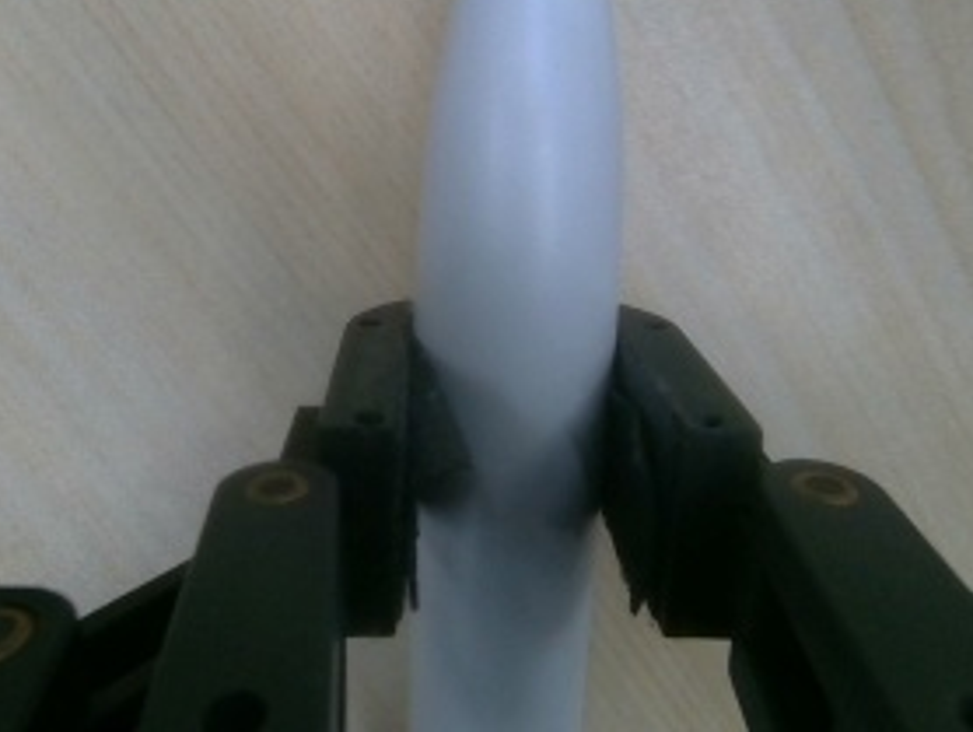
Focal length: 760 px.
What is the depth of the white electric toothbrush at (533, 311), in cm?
8.5
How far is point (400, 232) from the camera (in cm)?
11.9
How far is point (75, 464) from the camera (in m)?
0.13
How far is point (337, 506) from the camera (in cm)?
6.8
